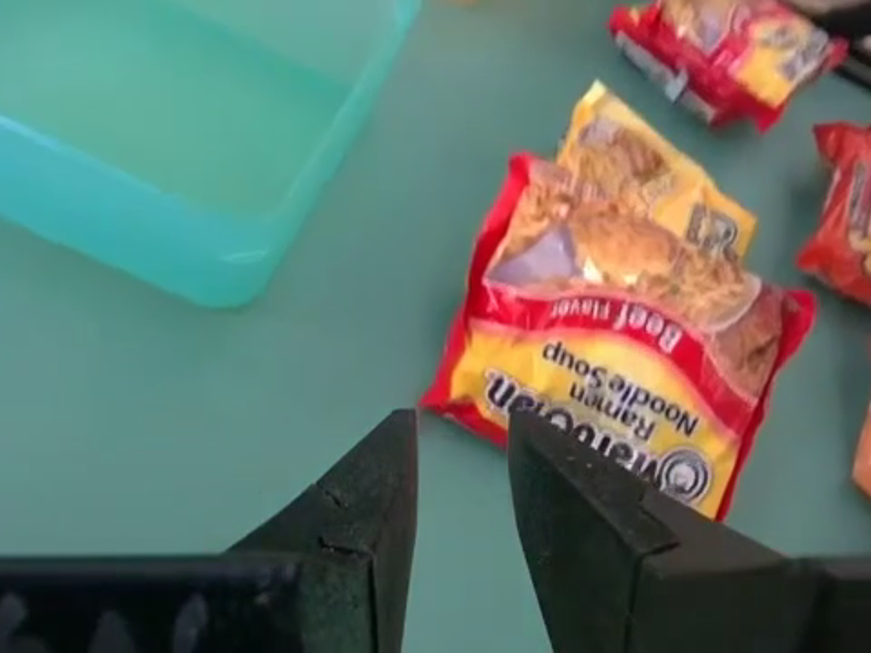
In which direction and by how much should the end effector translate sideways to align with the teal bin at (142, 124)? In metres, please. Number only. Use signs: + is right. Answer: -0.133
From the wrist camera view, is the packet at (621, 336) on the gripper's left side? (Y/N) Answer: N
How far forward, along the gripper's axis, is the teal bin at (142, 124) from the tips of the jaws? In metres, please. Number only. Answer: 0.184
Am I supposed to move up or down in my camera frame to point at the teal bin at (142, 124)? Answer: up
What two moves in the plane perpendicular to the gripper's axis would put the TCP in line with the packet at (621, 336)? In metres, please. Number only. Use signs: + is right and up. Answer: (0.070, -0.023)
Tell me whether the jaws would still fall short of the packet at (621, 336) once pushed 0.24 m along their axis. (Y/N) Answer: N
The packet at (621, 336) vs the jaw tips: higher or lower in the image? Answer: higher
